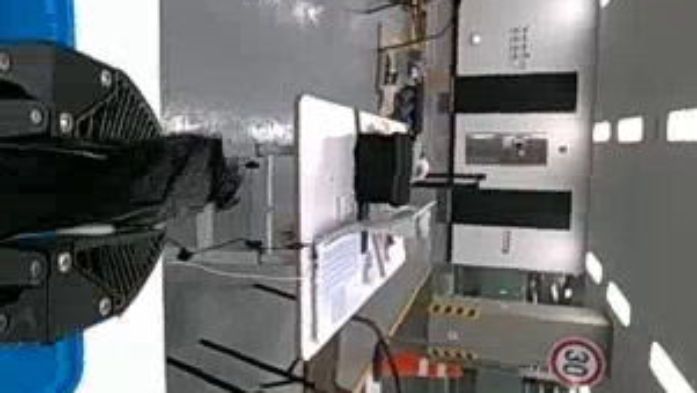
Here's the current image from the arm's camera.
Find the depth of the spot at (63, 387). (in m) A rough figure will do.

0.33 m.

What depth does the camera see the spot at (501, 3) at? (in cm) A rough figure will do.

Roughly 971 cm from the viewpoint.

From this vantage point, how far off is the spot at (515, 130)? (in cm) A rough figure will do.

About 996 cm from the camera.

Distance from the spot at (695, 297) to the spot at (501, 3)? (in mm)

That's roughly 7025 mm.

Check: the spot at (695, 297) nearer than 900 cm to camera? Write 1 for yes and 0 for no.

1

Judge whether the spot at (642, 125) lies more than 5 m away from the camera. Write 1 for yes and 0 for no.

1

